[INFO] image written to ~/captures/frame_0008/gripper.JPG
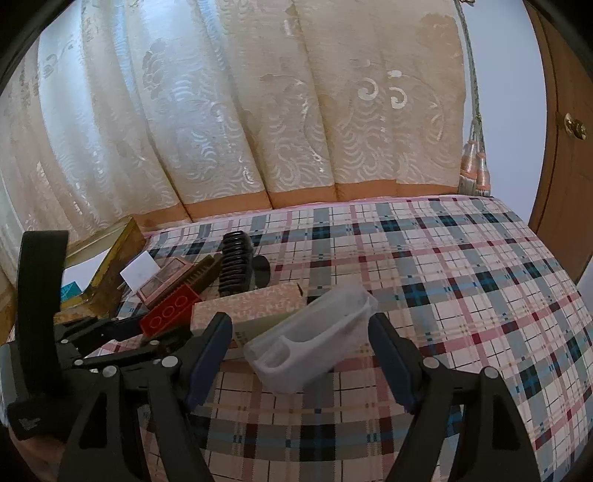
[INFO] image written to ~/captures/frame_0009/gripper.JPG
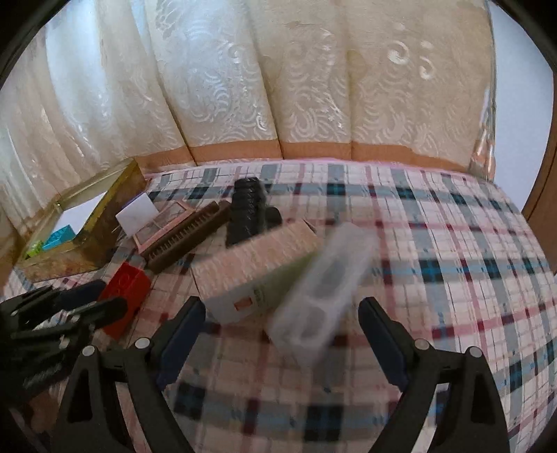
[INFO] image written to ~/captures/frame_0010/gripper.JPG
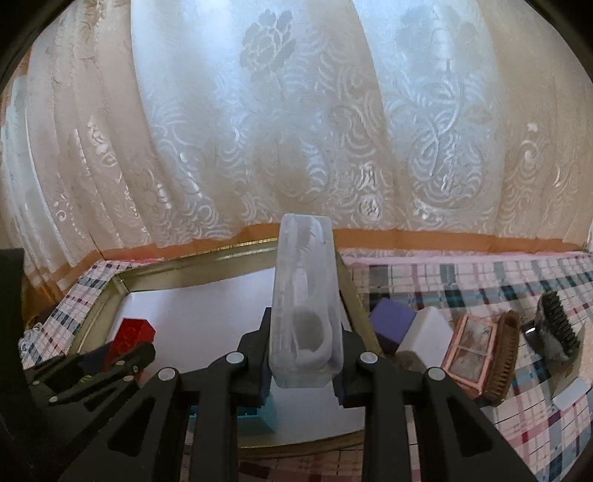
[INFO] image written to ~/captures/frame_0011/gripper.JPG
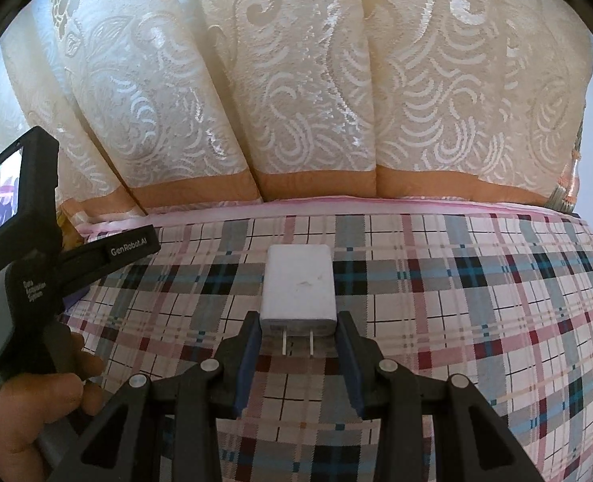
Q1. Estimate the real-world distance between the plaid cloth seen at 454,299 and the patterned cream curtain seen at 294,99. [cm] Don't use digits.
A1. Sixteen centimetres.

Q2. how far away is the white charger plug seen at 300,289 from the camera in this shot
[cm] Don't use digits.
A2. Twelve centimetres.

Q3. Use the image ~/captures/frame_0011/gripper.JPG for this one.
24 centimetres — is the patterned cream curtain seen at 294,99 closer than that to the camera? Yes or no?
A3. Yes.

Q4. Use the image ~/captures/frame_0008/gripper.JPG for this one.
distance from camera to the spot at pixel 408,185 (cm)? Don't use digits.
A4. Thirty centimetres.

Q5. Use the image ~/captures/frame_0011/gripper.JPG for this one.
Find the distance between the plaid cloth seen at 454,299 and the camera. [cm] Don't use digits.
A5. Twelve centimetres.

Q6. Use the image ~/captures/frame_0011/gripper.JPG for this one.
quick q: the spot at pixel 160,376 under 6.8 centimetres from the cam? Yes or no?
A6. No.

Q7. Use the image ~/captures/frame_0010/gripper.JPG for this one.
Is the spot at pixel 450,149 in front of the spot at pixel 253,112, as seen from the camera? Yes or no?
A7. Yes.

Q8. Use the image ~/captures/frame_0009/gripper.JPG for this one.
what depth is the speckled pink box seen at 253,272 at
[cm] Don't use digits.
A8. Eleven centimetres.

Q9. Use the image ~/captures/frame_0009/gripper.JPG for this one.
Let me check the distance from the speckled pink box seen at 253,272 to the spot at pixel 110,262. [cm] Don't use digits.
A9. Twenty centimetres.

